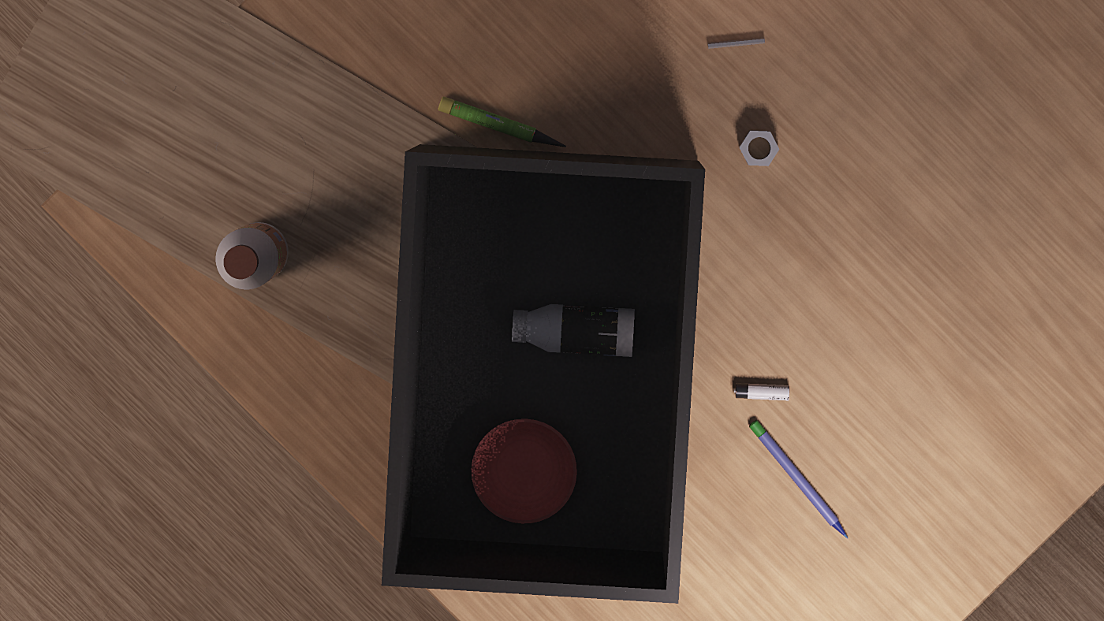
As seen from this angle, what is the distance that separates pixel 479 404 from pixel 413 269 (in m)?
0.240

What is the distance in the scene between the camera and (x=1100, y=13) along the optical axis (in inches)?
119.24

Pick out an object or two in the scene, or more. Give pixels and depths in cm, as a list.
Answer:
- bottle (251, 255): 290.3 cm
- battery (762, 392): 304.8 cm

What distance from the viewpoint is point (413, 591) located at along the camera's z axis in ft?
12.321

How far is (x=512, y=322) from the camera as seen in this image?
3056 mm

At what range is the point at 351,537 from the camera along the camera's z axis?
147.71 inches

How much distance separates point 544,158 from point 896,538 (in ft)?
1.705

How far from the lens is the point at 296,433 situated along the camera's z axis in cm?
307.4

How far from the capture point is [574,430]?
3.063m

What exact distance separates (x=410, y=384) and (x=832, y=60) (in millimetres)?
502

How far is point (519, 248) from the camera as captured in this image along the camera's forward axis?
3.050 meters

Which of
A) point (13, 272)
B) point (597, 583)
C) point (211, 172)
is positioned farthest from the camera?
point (13, 272)

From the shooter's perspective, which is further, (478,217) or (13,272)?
(13,272)

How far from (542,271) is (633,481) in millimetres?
215

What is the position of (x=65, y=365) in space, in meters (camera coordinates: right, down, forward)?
(-0.557, 0.063, 3.742)

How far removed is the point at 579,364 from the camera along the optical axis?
305.8cm

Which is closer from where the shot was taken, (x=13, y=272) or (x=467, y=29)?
(x=467, y=29)

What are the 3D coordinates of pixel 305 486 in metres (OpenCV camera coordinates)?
(-0.282, 0.202, 3.748)
